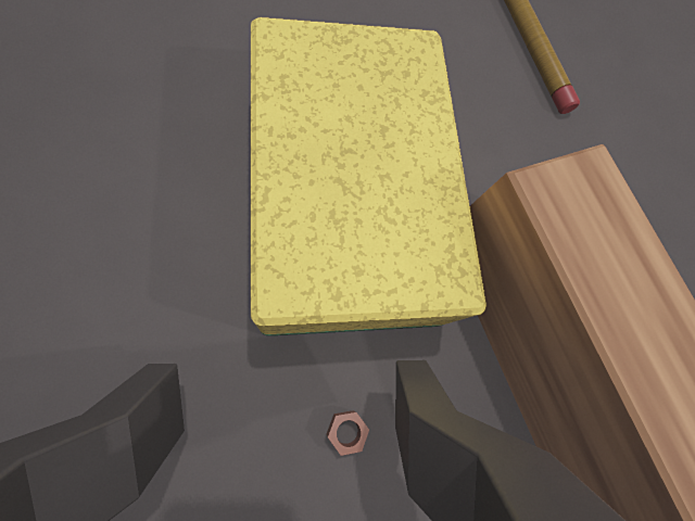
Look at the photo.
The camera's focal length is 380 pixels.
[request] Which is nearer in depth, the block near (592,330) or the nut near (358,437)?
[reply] The block is in front.
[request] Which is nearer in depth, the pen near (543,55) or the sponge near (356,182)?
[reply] The sponge is in front.
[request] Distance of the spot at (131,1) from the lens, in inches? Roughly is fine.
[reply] Looks like 7 inches.
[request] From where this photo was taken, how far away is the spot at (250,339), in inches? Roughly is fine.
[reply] 6 inches, roughly.
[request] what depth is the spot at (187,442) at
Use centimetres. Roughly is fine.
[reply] It's 13 centimetres away.
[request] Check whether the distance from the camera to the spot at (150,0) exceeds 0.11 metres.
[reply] Yes
